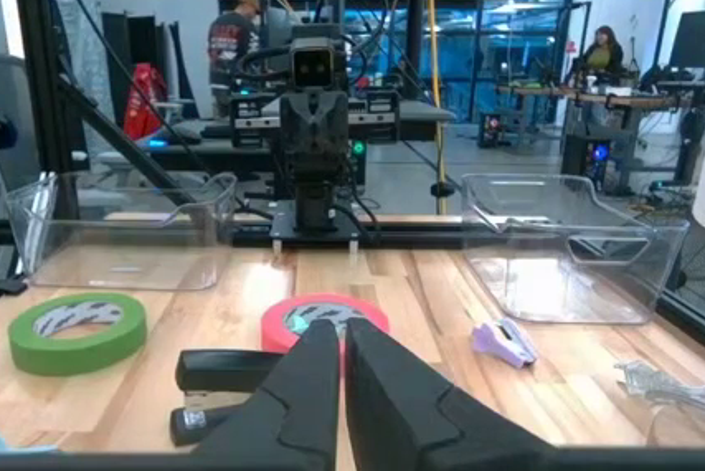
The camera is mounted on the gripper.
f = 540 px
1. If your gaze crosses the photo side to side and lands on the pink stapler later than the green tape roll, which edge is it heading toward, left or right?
Right
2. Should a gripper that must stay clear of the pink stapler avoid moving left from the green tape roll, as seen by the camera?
No
